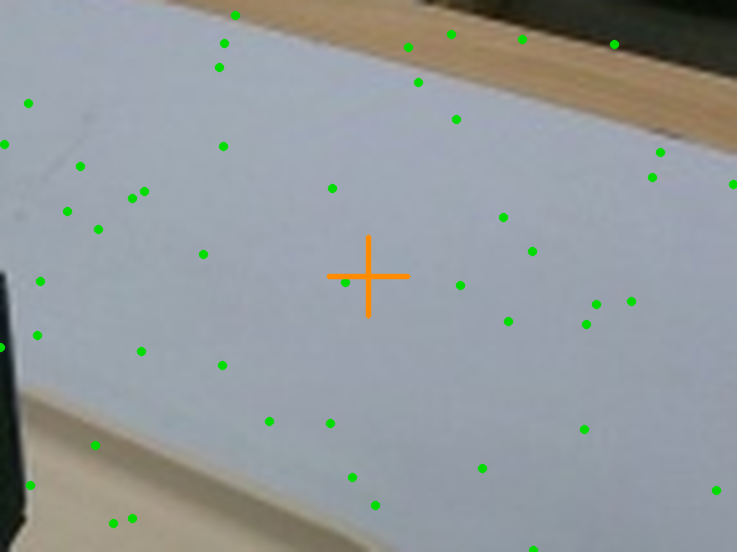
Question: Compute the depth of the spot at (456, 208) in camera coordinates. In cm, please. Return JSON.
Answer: {"estimate_cm": 38.5}

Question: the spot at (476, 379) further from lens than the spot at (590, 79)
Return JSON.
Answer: {"estimate": false}

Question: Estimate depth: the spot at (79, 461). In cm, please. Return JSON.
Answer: {"estimate_cm": 28.9}

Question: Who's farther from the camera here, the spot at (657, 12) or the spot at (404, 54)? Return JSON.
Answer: {"estimate": "spot at (657, 12)"}

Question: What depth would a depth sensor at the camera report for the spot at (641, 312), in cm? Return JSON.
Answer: {"estimate_cm": 34.5}

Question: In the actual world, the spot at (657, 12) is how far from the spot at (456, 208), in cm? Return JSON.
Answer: {"estimate_cm": 149.7}

